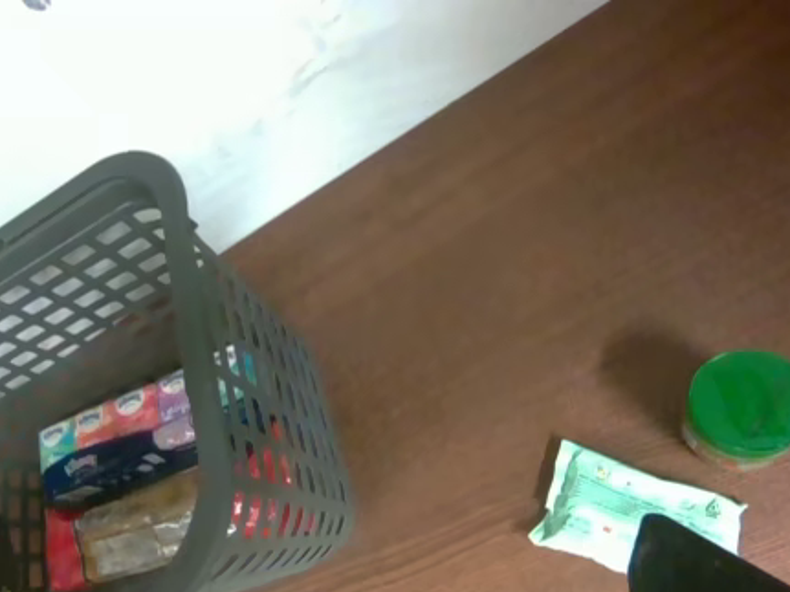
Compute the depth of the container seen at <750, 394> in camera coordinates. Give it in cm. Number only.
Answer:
36.7
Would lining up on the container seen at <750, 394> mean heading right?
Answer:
Yes
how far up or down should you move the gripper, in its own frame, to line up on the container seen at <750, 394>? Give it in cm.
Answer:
down 11.9
